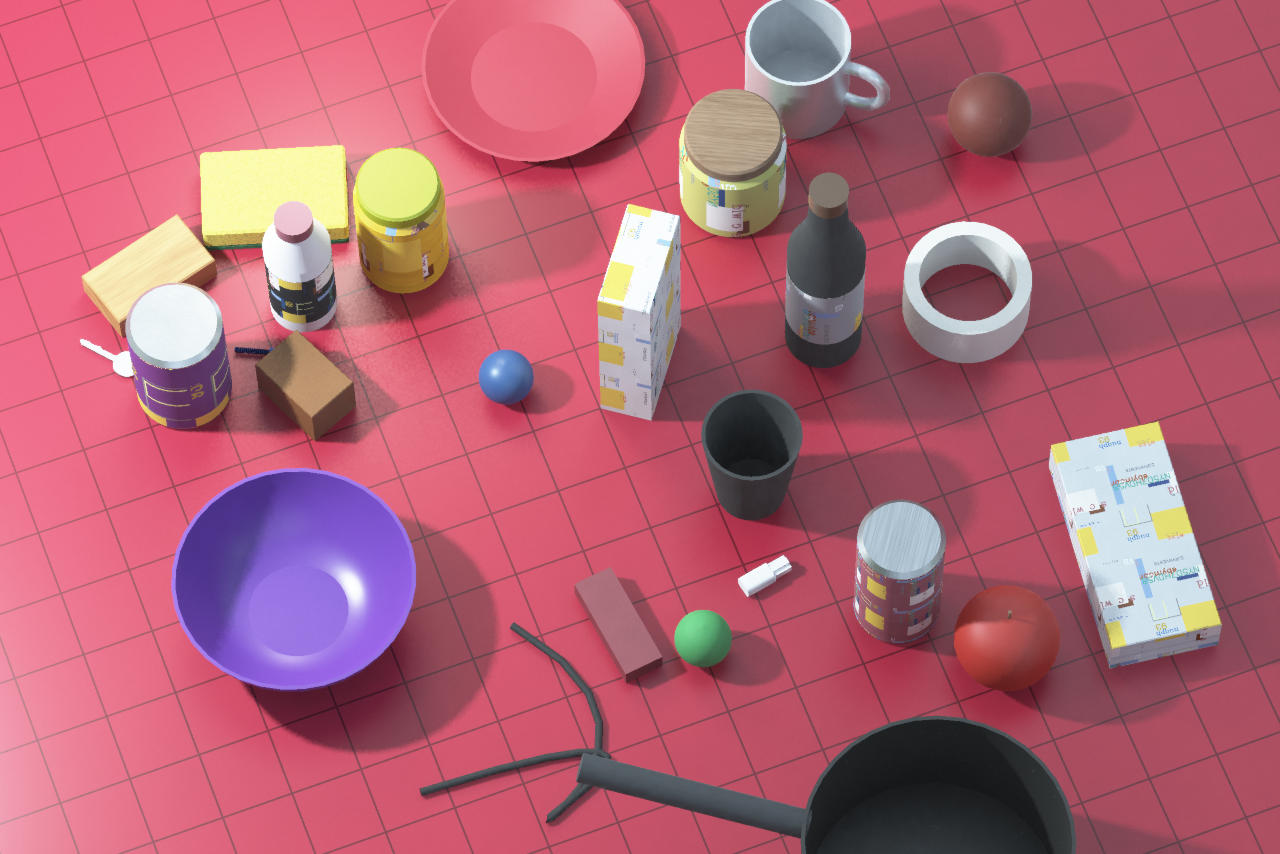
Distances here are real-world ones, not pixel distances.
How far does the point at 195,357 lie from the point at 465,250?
272 mm

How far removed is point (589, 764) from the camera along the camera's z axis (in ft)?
14.04

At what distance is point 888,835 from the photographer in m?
4.41

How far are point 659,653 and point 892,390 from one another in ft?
0.96

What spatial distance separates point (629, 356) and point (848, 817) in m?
0.39

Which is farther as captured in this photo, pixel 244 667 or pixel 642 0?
pixel 642 0

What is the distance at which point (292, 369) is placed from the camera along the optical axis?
4543 millimetres

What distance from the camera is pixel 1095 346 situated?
459.3 centimetres

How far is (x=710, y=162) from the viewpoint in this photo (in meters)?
4.55

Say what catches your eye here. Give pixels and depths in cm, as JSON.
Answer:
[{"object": "can", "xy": [899, 571], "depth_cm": 437.3}]

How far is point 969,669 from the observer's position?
14.525ft

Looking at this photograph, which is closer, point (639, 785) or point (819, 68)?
point (639, 785)

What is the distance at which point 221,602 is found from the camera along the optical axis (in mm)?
4486

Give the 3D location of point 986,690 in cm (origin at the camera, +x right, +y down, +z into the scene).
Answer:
(26.2, 19.9, 446.2)

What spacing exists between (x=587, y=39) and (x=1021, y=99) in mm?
356

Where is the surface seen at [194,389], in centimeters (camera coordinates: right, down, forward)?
(-34.0, -2.9, 450.9)

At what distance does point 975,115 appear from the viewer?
461.8 cm
